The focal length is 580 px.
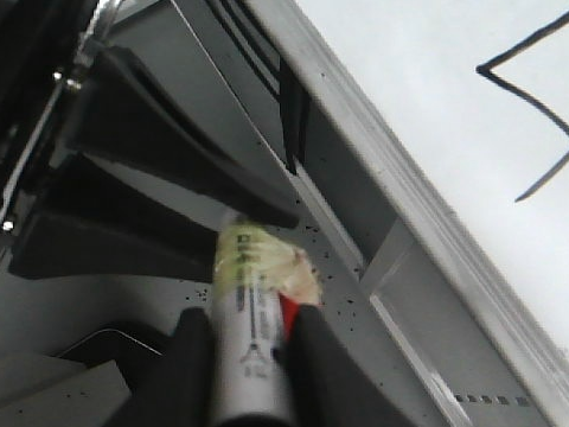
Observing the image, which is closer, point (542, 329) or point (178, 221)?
point (178, 221)

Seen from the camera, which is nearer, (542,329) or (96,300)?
(542,329)

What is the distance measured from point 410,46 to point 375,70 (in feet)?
0.060

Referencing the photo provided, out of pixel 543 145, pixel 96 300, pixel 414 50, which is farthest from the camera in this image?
pixel 96 300

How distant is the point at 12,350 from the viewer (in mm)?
1128

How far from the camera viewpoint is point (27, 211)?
0.143 m

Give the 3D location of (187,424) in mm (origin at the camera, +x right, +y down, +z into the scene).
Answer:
(-12, 27, 75)

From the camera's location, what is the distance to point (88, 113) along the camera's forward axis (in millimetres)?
137

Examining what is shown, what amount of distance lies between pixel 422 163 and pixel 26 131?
0.163 m

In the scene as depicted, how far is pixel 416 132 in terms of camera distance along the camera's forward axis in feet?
0.808

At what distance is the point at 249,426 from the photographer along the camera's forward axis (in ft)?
0.290

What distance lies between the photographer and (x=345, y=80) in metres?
0.262

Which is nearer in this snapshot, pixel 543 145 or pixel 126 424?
pixel 126 424

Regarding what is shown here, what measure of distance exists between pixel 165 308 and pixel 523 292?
986 millimetres

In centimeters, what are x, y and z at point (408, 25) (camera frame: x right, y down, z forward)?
(5.1, -7.8, 24.1)

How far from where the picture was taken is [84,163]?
179 mm

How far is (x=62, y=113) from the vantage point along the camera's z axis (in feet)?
0.443

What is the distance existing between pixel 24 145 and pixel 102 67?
1.05 inches

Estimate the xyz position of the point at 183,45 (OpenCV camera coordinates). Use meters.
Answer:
(-0.222, -0.368, 1.255)

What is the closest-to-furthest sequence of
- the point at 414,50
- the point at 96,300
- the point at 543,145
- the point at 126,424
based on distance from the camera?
the point at 126,424, the point at 543,145, the point at 414,50, the point at 96,300

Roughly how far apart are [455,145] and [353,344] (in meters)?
0.911

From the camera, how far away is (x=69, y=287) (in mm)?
1158

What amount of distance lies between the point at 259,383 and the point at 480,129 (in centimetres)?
16.9
